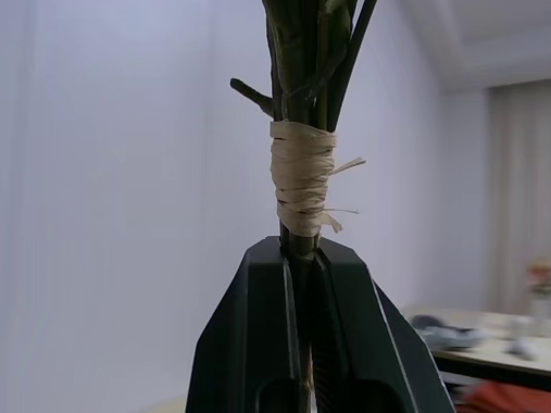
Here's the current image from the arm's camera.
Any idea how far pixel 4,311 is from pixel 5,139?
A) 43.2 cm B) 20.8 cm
B
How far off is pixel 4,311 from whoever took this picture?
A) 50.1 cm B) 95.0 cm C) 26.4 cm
A
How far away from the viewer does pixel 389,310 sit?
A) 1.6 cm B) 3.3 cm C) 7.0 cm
C
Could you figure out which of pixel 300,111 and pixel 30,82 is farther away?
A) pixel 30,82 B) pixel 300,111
A
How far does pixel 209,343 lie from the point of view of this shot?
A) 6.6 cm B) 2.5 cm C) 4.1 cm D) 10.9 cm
A
